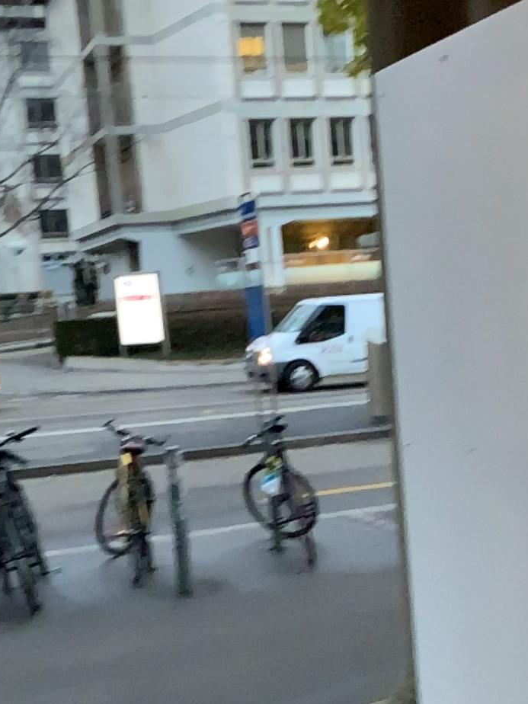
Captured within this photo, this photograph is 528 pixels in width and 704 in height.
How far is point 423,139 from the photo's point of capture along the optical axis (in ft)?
10.7

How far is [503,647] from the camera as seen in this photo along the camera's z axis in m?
3.06

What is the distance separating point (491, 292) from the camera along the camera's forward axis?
2993 mm

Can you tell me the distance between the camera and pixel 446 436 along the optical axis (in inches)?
129

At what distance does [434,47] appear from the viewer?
3.23 metres
